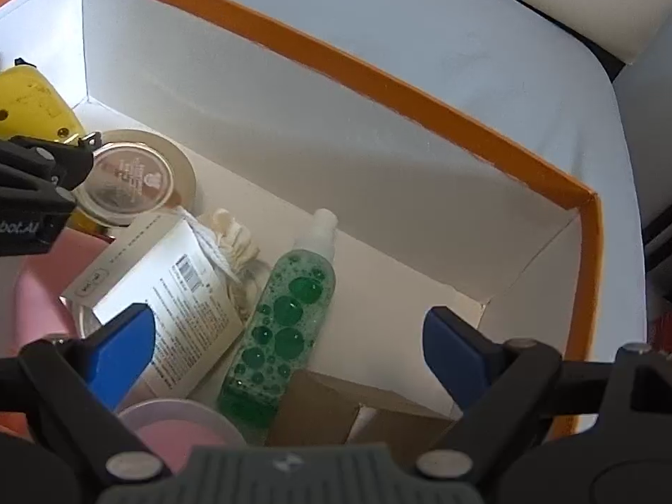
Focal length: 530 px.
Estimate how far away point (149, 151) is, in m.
0.277
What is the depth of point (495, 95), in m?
0.435
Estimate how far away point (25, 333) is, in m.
0.192
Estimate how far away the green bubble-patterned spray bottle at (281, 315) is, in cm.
22.1
